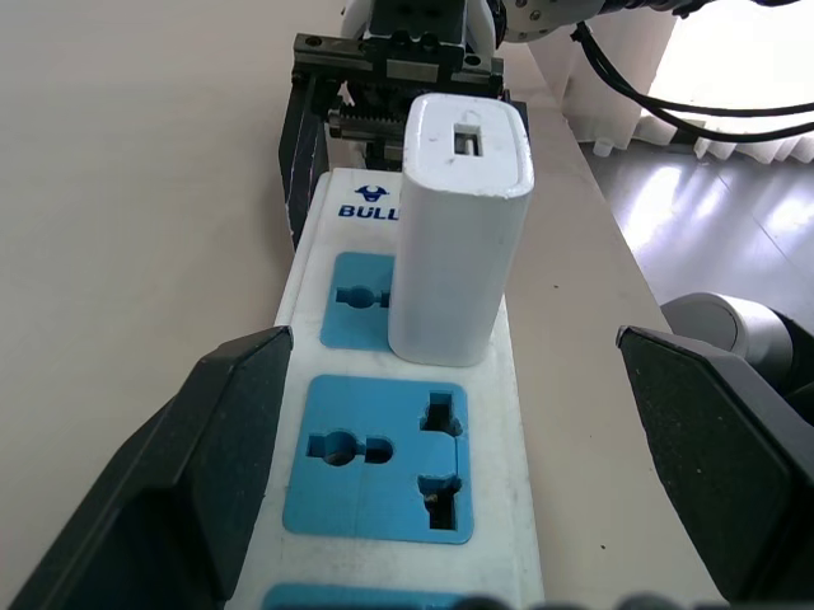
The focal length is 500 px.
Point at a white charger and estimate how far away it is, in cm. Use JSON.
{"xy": [467, 174], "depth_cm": 8.8}
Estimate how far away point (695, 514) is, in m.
0.08
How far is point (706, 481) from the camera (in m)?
0.07
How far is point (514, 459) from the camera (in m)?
0.10
